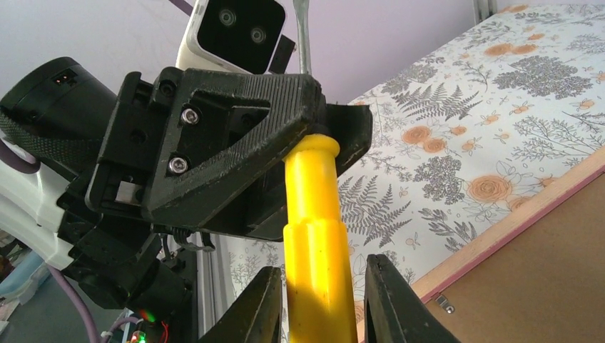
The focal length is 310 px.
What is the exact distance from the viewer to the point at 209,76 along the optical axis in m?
0.125

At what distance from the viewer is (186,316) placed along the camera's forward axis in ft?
1.223

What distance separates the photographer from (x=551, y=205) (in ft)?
0.889

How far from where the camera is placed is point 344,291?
0.078 metres

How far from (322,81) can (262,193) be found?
541mm

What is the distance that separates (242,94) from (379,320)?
0.271ft

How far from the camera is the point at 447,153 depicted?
0.397 meters

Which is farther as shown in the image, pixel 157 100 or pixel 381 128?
pixel 381 128

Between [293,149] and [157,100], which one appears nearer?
[293,149]

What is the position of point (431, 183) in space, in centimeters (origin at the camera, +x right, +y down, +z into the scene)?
(15.5, 1.1, 37.2)

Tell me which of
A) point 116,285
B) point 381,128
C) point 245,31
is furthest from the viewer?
point 381,128

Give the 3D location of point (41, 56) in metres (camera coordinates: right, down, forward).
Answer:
(-0.412, -0.184, 0.476)

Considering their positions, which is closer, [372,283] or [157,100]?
[372,283]

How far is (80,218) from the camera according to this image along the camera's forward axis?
0.230 meters

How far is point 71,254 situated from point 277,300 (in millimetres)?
294

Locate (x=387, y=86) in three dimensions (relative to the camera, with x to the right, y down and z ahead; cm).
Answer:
(16.3, -17.1, 59.8)

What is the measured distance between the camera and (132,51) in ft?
1.677

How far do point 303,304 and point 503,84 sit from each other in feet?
1.642

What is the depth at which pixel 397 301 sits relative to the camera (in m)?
0.065

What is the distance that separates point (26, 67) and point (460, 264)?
659mm

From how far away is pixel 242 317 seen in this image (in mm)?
62

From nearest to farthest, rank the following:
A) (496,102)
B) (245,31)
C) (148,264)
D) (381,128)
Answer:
1. (245,31)
2. (148,264)
3. (496,102)
4. (381,128)

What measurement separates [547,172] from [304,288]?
0.347 m
